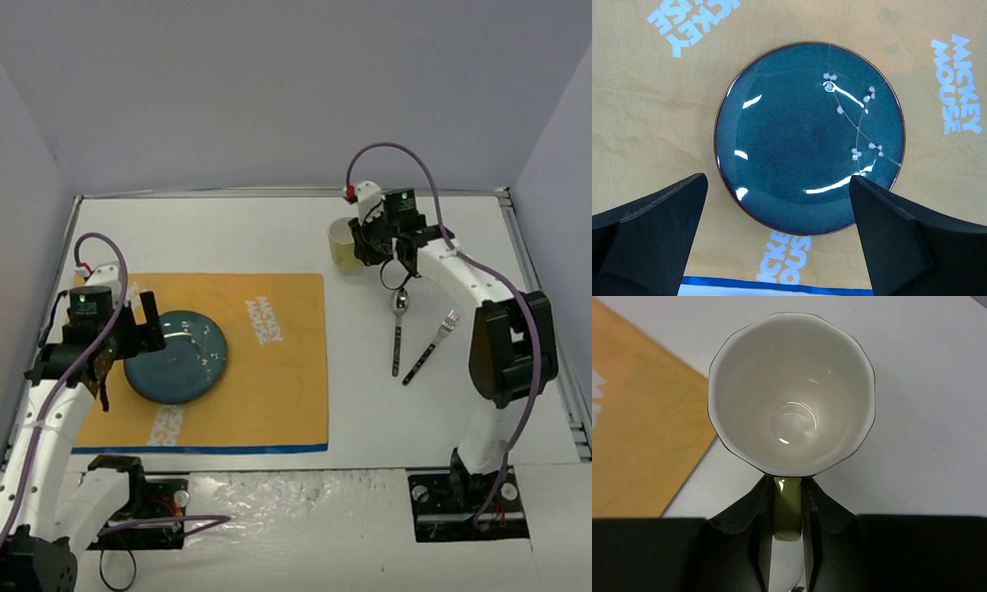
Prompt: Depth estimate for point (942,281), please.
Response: Roughly 7cm.

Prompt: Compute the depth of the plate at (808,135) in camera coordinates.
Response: Roughly 28cm.

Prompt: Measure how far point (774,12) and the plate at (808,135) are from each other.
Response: Roughly 15cm.

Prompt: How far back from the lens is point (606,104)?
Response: Roughly 26cm.

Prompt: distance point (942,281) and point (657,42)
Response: Roughly 31cm.

